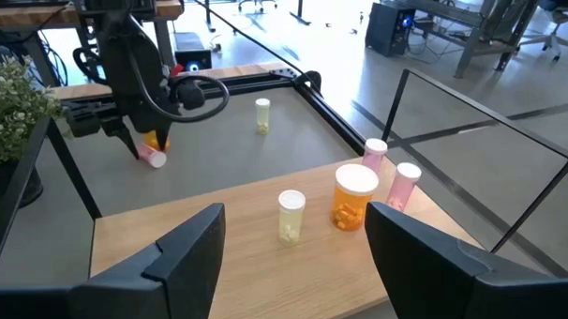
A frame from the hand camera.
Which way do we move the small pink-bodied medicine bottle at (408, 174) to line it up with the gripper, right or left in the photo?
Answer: left
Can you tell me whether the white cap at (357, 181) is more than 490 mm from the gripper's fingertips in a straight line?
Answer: No.
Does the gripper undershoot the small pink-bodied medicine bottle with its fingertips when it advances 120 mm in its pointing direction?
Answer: Yes.
